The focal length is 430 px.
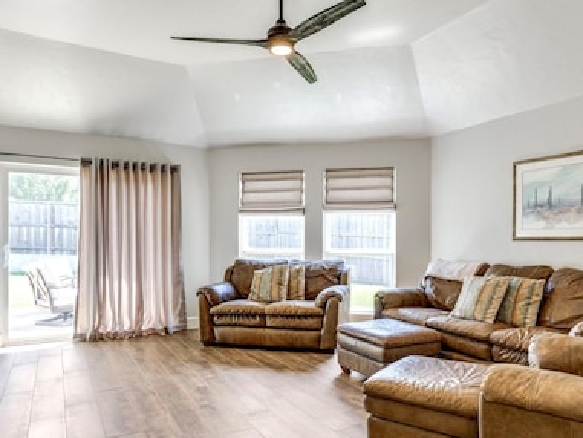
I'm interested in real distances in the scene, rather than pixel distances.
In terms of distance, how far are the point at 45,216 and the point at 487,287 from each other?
186 inches

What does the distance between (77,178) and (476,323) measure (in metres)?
4.54

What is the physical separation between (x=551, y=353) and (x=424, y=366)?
651mm

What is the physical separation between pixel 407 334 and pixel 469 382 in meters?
1.23

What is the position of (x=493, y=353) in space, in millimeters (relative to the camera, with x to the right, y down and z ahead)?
(1590, 1056, 3304)

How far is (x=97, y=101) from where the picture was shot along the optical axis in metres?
4.80

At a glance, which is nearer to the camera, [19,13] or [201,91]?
[19,13]

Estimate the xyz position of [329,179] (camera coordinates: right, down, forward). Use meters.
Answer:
(0.50, -0.48, 5.59)

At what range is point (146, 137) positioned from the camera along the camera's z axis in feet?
18.0

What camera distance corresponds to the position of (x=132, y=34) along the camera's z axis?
3867 millimetres

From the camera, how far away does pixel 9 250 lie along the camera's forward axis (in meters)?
4.77

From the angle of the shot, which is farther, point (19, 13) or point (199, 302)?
point (199, 302)

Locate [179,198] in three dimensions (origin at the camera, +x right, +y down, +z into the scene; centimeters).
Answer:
(-139, -24, 554)

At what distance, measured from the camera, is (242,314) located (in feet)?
14.9

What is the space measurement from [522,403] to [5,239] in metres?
5.06

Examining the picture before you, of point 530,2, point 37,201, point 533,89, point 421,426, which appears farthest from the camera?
point 37,201

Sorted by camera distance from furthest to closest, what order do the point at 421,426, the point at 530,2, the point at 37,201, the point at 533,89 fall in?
1. the point at 37,201
2. the point at 533,89
3. the point at 530,2
4. the point at 421,426

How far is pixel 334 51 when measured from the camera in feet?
14.2

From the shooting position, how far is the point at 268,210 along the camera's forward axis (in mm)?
5719

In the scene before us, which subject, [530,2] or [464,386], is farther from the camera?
[530,2]

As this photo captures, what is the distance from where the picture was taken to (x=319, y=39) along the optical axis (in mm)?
3975

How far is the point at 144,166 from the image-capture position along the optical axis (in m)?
5.33

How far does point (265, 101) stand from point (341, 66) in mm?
1019
